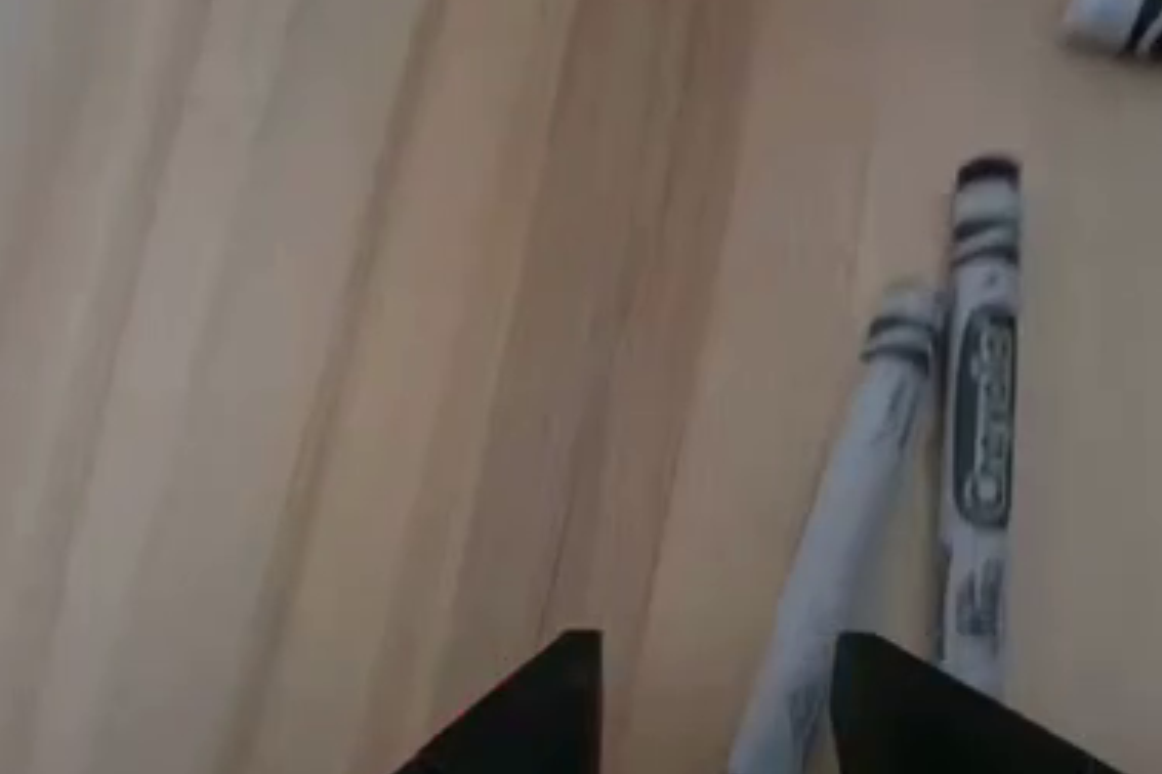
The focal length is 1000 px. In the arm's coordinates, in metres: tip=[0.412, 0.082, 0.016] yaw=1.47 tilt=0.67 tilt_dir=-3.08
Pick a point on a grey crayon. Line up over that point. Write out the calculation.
Grey crayon: pixel (982, 345)
Where the gripper would land: (734, 698)
Error right in the image ≈ 0.032 m
Error up in the image ≈ 0.041 m
Image right, in the arm's axes = (cos(yaw), sin(yaw)) = (cos(1.47), sin(1.47)) = (0.101, 0.995)
Image up, in the arm's axes = (-sin(yaw), cos(yaw)) = (-0.995, 0.101)
Move = error right × image right + error up × image up = 0.032 × (0.101, 0.995) + 0.041 × (-0.995, 0.101) = (-0.038, 0.036) m
New position = tip + move = (0.412, 0.082) + (-0.038, 0.036) = (0.374, 0.118) m
Distance to move = √((-0.038)² + 0.036²) = 0.052 m
Lined up to begin with (within 0.02 m)? 0.052 ≥ 0.02, so no
